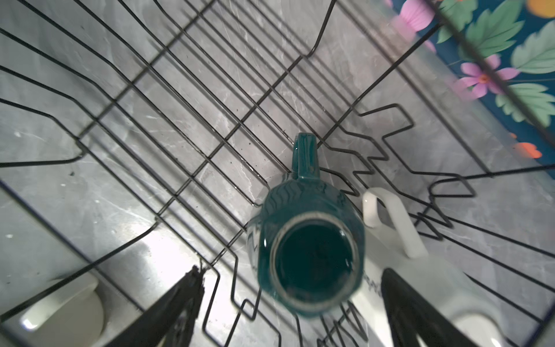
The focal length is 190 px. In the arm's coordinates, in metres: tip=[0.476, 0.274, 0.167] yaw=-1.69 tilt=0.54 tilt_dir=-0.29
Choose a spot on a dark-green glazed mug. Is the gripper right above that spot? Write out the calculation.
Dark-green glazed mug: pixel (305, 228)
Spot straight below the gripper: (287, 273)
Offset right in the image: about 0.010 m
Offset up in the image: about 0.021 m
Image right, in the arm's axes = (cos(yaw), sin(yaw)) = (cos(-1.69), sin(-1.69)) = (-0.119, -0.993)
Image up, in the arm's axes = (-sin(yaw), cos(yaw)) = (0.993, -0.119)
Move = offset right * image right + offset up * image up = 0.010 * (-0.119, -0.993) + 0.021 * (0.993, -0.119) = (0.020, -0.012) m
New position = tip + move = (0.476, 0.274) + (0.020, -0.012) = (0.496, 0.262) m
Distance to move = sqrt(0.020^2 + (-0.012)^2) = 0.023 m
Lined up (within 0.02 m)? 0.023 >= 0.02, so no
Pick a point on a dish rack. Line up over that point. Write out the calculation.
Dish rack: pixel (255, 17)
Spot straight below the gripper: (287, 273)
Offset right in the image: about -0.027 m
Offset up in the image: about 0.232 m
Image right, in the arm's axes = (cos(yaw), sin(yaw)) = (cos(-1.69), sin(-1.69)) = (-0.119, -0.993)
Image up, in the arm's axes = (-sin(yaw), cos(yaw)) = (0.993, -0.119)
Move = offset right * image right + offset up * image up = -0.027 * (-0.119, -0.993) + 0.232 * (0.993, -0.119) = (0.234, -0.001) m
New position = tip + move = (0.476, 0.274) + (0.234, -0.001) = (0.710, 0.273) m
Distance to move = sqrt(0.234^2 + (-0.001)^2) = 0.234 m
Lined up already (within 0.02 m)? 0.234 >= 0.02, so no
